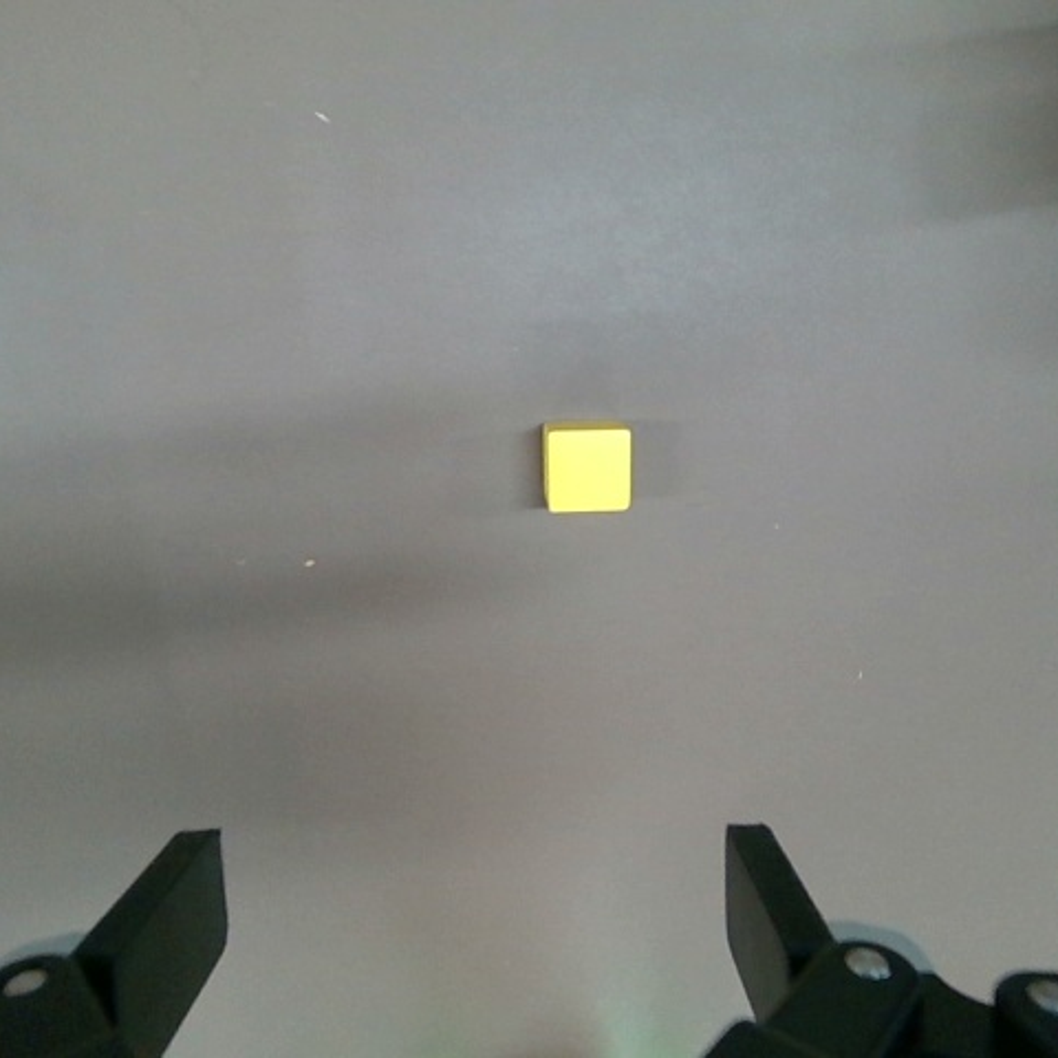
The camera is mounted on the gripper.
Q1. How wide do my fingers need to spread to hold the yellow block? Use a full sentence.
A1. The true width of the yellow block is 5.1 centimetres.

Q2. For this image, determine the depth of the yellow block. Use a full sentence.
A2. Along the camera's viewing axis, the yellow block is 51.5 centimetres out.

